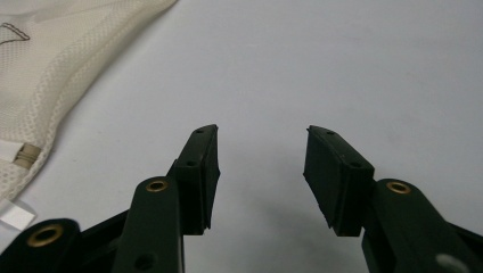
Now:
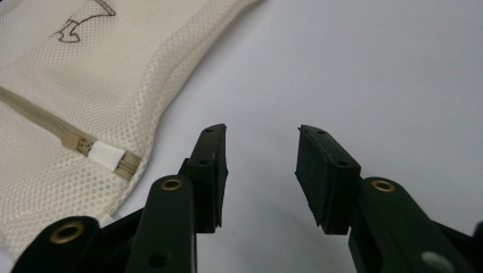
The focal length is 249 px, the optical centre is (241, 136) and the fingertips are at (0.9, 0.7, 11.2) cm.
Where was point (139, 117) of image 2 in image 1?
[36, 113]
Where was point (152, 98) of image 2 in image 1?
[49, 97]
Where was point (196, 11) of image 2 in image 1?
[96, 25]
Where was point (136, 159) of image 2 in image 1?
[35, 149]
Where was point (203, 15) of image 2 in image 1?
[100, 26]
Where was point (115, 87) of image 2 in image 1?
[16, 92]
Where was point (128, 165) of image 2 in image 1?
[27, 155]
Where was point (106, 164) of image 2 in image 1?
[3, 157]
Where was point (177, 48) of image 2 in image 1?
[74, 55]
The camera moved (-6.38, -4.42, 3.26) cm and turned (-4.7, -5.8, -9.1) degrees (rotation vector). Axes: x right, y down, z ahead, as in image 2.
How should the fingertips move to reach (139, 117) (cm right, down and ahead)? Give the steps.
Match in image 1: (36, 113)
Lens distortion: small
Corrected for the turn = (36, 113) rotated by (4.7, 5.8, 9.1) degrees = (80, 66)
Disparity in x = 80 - 139 = -59 px
Pixels from centre = 80 - 241 = -161 px
Depth = (focal length × move right - pixels from centre × move ahead) / disparity = (249 × (-6.38) - (-161) × 3.26) / (-59) = (-1588.62 - (-524.86)) / (-59) = -1063.76 / (-59) = 18.0 cm
Right of the camera = (x - centre x) × depth / focal length = (139 - 241) × 18.0 / 249 = -7.4 cm
Down from the camera = (y - centre y) × depth / focal length = (117 - 136) × 18.0 / 249 = -1.4 cm
From the fingertips = (right, down, depth) - fingertips = (-7.4, -1.4, 18.0) - (0.9, 0.7, 11.2) = (-8.3, -2.1, 6.8) cm
Between the fingers? no
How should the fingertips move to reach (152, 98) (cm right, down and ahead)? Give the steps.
Match in image 1: (49, 97)
Lens distortion: small
Corrected for the turn = (49, 97) rotated by (4.7, 5.8, 9.1) degrees = (92, 52)
Disparity in x = 92 - 152 = -60 px
Pixels from centre = 92 - 241 = -149 px
Depth = (focal length × move right - pixels from centre × move ahead) / disparity = (249 × (-6.38) - (-149) × 3.26) / (-60) = (-1588.62 - (-485.74)) / (-60) = -1102.88 / (-60) = 18.4 cm
Right of the camera = (x - centre x) × depth / focal length = (152 - 241) × 18.4 / 249 = -6.6 cm
Down from the camera = (y - centre y) × depth / focal length = (98 - 136) × 18.4 / 249 = -2.8 cm
From the fingertips = (right, down, depth) - fingertips = (-6.6, -2.8, 18.4) - (0.9, 0.7, 11.2) = (-7.5, -3.5, 7.2) cm
Between the fingers? no
